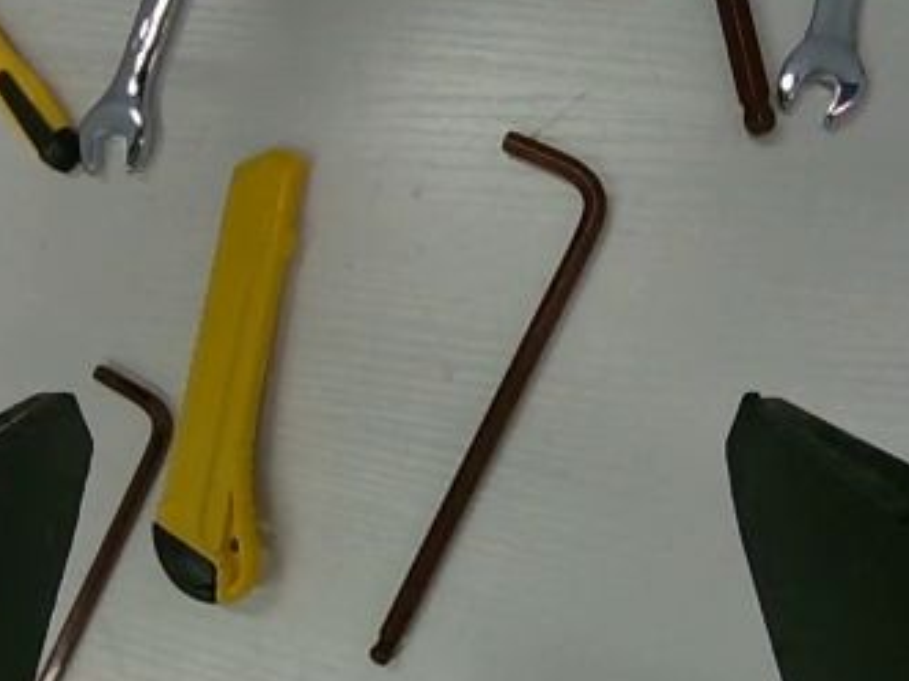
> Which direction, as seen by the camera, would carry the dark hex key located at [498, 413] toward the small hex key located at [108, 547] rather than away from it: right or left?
left
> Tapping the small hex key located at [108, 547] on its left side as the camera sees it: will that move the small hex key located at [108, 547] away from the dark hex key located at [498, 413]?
no
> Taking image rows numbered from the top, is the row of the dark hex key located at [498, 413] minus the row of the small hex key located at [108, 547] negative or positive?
negative
